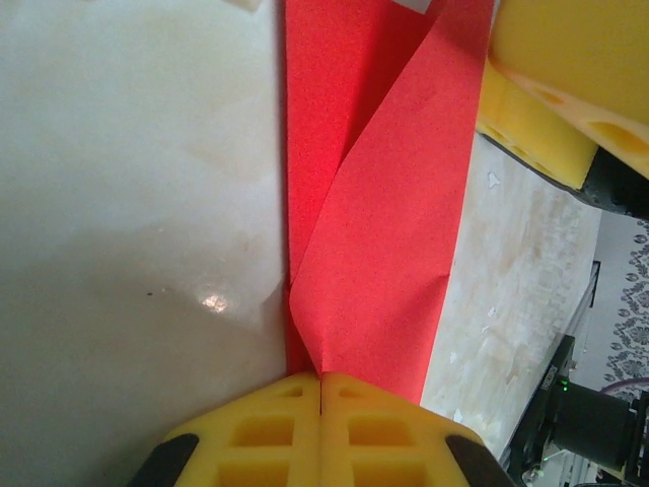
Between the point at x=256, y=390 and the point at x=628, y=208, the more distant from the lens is the point at x=628, y=208.
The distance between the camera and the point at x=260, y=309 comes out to 3.2 inches.
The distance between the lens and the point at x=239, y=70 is 2.6 inches.
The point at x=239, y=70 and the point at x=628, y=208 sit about 5.3 inches from each other.
